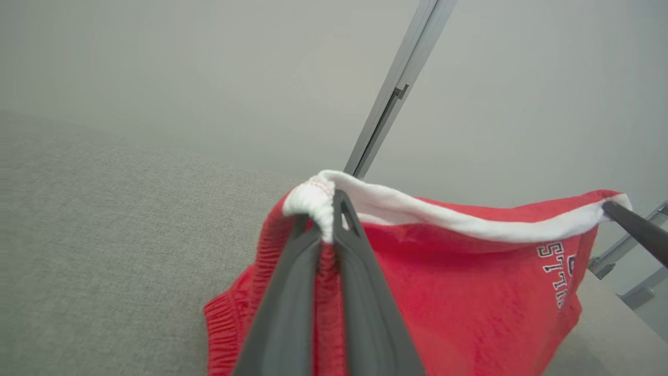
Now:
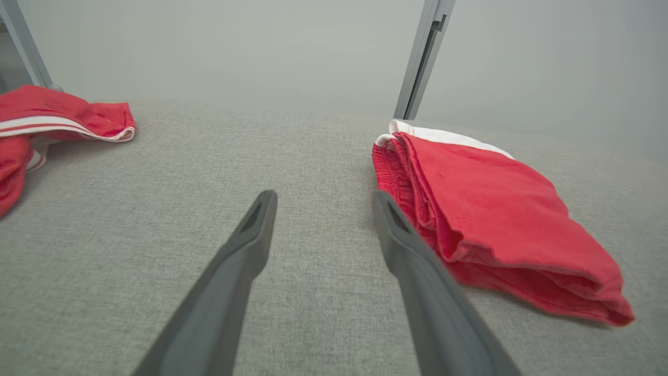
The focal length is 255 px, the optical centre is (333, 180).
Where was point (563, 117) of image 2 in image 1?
[498, 197]
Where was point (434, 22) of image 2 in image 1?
[396, 89]
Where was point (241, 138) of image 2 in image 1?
[124, 222]
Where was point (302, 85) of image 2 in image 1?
[247, 122]
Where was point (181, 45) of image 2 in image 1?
[103, 46]
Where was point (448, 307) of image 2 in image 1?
on the gripper
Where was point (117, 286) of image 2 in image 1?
out of view
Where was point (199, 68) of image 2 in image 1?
[122, 78]
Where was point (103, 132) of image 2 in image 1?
out of view
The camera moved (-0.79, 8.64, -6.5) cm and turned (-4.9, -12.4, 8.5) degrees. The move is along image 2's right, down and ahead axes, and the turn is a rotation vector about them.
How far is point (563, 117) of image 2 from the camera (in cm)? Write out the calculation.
Match in image 1: (498, 197)
Lens distortion: too large to triangulate
Estimated depth ≈ 69.9 cm
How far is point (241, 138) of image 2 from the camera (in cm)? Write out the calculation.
Match in image 1: (124, 222)
Lens distortion: small
Corrected for the turn = (124, 222) rotated by (4.9, 12.4, -8.5) degrees = (211, 218)
Shift in y = 218 − 138 = 80 px
Pixels from centre = 218 − 180 = 38 px
Depth = (focal length × move down − pixels from centre × move ahead) / shift = (255 × 8.64 − 38 × (-6.5)) / 80 = (2203.2 − (-247)) / 80 = 2450.2 / 80 = 30.6 cm
